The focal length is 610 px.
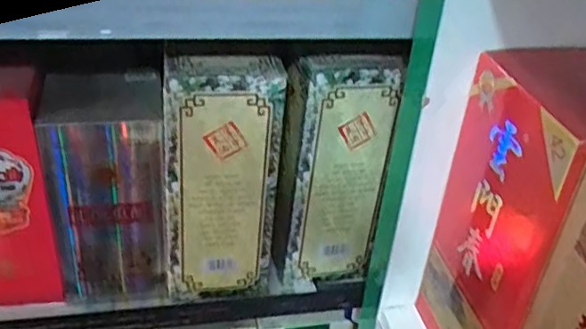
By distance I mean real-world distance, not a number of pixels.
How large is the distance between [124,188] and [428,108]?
30.7 cm

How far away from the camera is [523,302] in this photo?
44.4 centimetres

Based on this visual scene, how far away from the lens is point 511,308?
0.455 meters

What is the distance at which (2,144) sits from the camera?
1.794 ft

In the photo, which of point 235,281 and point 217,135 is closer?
point 217,135

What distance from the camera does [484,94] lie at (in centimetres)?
46.8

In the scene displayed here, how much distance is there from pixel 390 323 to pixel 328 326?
0.265 m

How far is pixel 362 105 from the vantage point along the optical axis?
1.991ft

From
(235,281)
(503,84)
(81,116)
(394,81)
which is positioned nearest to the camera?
(503,84)

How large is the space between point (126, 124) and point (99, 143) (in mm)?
42

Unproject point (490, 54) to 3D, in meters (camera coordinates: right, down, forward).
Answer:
(0.148, -0.082, 0.456)

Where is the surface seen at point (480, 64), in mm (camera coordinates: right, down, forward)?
(144, -77, 467)

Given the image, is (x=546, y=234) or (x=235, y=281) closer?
(x=546, y=234)

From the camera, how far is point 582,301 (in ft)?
1.256

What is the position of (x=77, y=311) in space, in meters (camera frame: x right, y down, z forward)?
(-0.234, 0.160, 0.661)

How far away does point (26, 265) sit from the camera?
2.083 ft

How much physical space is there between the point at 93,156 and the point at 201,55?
0.142m

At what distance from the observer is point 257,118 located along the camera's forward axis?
22.57 inches

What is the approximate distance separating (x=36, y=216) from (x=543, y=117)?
46.8 centimetres

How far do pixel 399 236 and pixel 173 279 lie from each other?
0.256 metres

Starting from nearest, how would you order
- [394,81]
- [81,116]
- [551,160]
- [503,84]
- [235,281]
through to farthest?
[551,160], [503,84], [81,116], [394,81], [235,281]

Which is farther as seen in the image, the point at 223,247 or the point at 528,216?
the point at 223,247

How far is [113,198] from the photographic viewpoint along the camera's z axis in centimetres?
60.9
